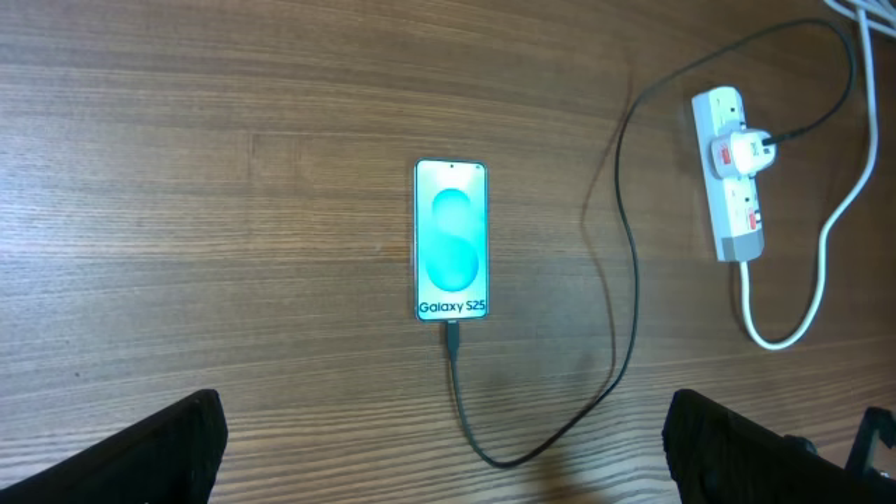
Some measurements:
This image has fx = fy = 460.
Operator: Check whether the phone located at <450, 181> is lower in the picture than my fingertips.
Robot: No.
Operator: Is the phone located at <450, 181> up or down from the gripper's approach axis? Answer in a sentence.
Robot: Go down.
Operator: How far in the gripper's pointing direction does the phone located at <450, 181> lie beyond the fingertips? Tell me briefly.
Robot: Something like 33.4 centimeters.
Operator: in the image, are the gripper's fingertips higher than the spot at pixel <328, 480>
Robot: Yes.
